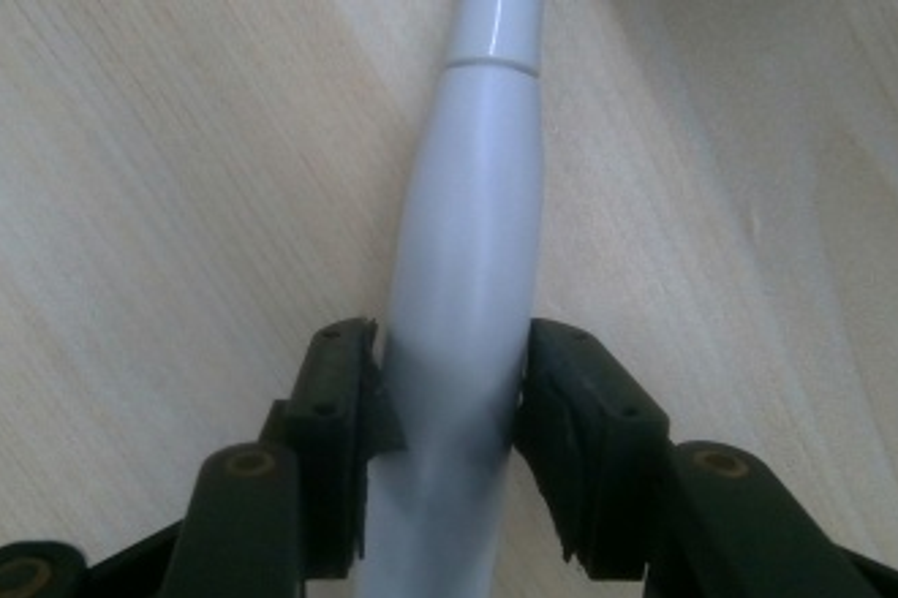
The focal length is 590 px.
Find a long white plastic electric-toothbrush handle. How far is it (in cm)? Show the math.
Location: (469, 237)
Opposite edges: (387, 317), (524, 337)
Size in pixels = √((524 − 387)² + (337 − 317)²) = 138 px
Actual size ≈ 2.1 cm
Distance = focal length × actual size / size in pixels = 590 × 2.1 / 138 = 9.0 cm
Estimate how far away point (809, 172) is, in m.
0.113
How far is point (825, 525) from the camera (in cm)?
12.5
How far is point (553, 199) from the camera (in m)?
0.114
